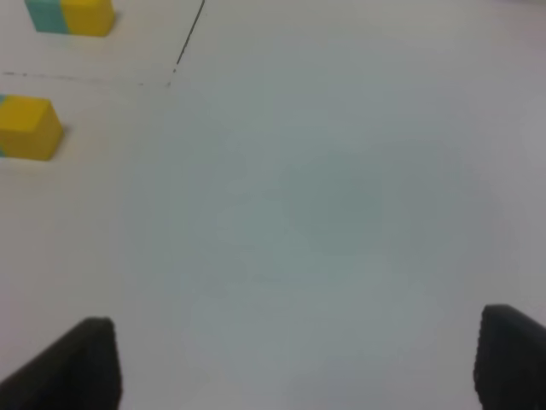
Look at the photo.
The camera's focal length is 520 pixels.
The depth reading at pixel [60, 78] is 52.8 centimetres.
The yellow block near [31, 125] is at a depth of 43.1 centimetres.
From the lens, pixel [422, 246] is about 41.0 centimetres away.
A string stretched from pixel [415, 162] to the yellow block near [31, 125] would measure 32.9 centimetres.
